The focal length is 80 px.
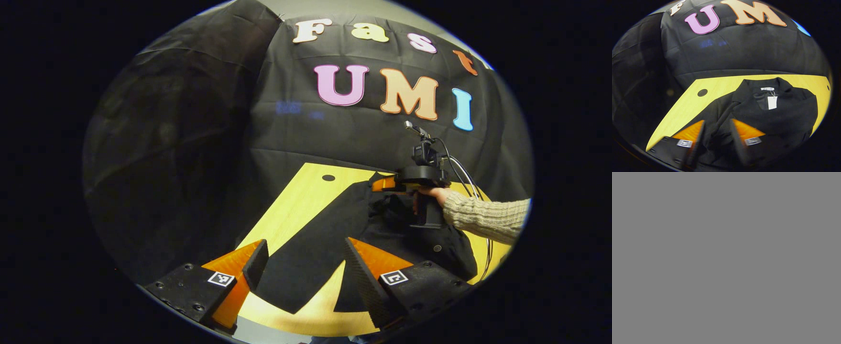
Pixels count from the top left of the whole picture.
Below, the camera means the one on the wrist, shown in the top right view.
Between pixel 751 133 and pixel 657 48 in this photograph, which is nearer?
pixel 751 133

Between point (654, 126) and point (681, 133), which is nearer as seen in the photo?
point (681, 133)

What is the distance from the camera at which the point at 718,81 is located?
0.377m

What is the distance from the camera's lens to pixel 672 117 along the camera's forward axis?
0.729 ft

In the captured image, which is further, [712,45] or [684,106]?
[712,45]

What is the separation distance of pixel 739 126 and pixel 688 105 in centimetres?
24.5

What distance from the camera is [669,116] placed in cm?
22.8

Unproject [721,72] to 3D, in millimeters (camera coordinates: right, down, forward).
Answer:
(-38, -126, 622)

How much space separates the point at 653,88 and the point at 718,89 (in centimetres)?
83.4

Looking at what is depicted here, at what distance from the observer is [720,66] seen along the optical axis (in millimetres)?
593

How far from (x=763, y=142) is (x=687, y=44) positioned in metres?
0.729

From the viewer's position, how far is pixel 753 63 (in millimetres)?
497

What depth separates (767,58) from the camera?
443 millimetres

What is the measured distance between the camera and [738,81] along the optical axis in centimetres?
35.1

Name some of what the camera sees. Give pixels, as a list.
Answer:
- white tag [772, 102]

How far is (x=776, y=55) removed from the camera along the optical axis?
0.407 m

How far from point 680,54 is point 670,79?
38.2cm

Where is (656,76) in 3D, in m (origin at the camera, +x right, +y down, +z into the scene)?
(-0.788, -0.151, 0.626)
